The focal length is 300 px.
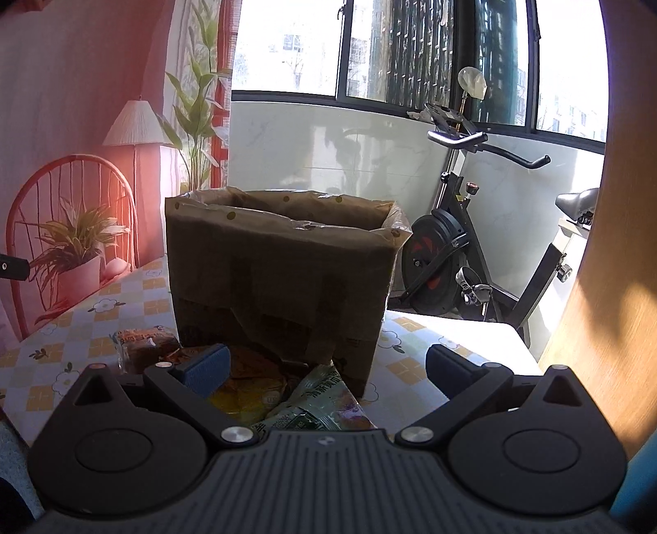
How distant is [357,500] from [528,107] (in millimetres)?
1661

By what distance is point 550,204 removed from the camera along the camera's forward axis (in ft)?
3.146

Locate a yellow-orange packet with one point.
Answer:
(246,386)

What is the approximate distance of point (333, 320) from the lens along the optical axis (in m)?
0.343

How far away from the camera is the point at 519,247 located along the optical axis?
1153mm

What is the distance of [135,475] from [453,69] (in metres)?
2.061

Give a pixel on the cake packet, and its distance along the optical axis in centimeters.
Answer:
[141, 341], 35.5 centimeters

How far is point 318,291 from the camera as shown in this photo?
334 millimetres

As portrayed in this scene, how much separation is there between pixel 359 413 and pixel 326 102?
1475mm

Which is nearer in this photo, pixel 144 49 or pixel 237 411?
pixel 237 411

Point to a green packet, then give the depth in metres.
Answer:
(320, 402), 0.255 metres

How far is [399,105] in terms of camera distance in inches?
57.74

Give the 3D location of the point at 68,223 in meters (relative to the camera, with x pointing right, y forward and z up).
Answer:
(-0.561, 0.484, 0.103)

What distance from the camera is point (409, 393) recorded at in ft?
1.296

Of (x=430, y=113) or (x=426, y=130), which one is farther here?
(x=426, y=130)

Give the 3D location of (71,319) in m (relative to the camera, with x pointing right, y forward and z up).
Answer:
(-0.503, 0.441, -0.095)

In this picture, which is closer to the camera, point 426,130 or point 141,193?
point 141,193

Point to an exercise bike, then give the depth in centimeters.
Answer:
[464,254], 115.1 centimeters

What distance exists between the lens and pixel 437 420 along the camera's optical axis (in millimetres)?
60

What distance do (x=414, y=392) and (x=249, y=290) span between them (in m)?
0.265

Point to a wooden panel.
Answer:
(595, 287)

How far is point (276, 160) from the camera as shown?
1329 mm
